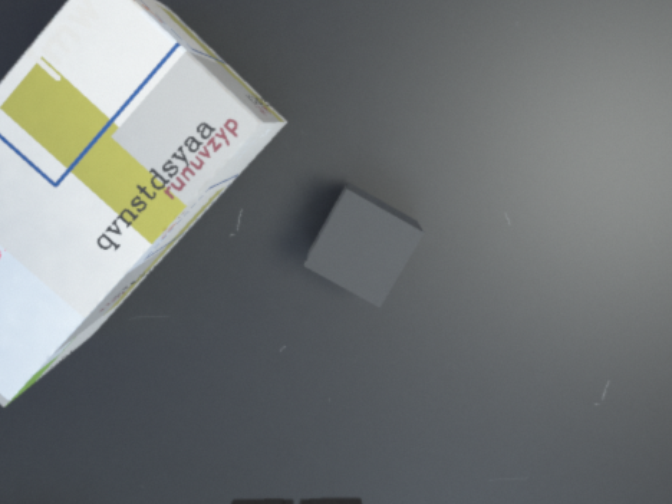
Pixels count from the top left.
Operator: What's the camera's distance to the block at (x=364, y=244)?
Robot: 31.0 centimeters
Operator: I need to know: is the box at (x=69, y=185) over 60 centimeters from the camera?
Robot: no
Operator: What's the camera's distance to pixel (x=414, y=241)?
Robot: 31.0 centimeters
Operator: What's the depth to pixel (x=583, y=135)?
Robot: 33.7 centimeters
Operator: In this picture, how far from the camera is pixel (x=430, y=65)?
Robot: 33.3 centimeters
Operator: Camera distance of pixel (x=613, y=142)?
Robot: 33.7 centimeters
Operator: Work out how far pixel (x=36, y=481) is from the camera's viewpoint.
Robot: 37.3 centimeters
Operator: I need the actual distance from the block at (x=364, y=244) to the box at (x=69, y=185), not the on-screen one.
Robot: 11.8 centimeters
